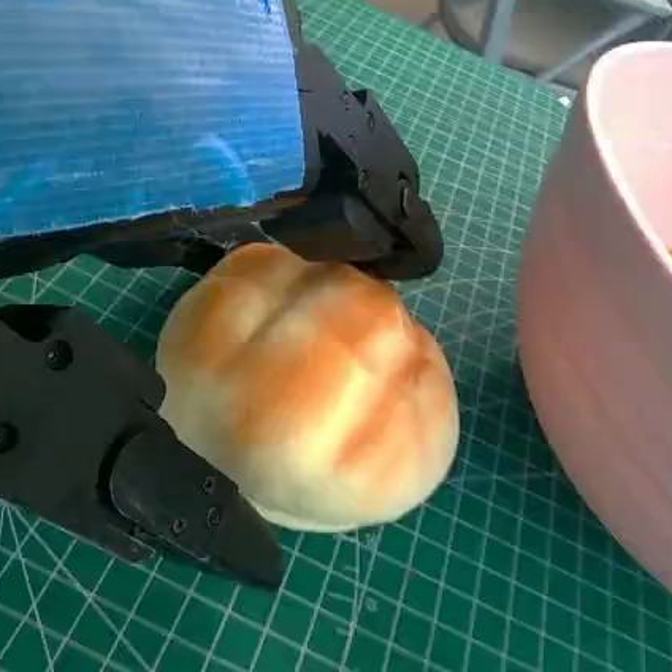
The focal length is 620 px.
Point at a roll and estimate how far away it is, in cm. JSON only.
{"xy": [308, 387], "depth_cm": 13.6}
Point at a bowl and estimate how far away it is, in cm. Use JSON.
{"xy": [641, 371], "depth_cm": 12.1}
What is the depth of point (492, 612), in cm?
16.2
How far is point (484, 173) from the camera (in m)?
0.300
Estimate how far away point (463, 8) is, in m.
1.150
